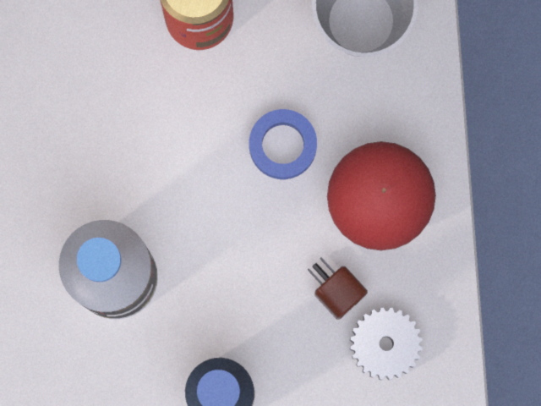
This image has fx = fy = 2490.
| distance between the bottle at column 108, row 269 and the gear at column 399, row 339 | 0.9 feet |
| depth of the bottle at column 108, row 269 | 5.6 feet |
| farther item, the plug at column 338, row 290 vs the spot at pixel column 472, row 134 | The spot at pixel column 472, row 134 |
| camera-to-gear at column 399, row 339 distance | 6.2 feet |
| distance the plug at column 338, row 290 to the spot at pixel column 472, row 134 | 2.6 feet |
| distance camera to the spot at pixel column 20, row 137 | 6.3 feet |
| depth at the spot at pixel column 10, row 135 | 6.3 feet |
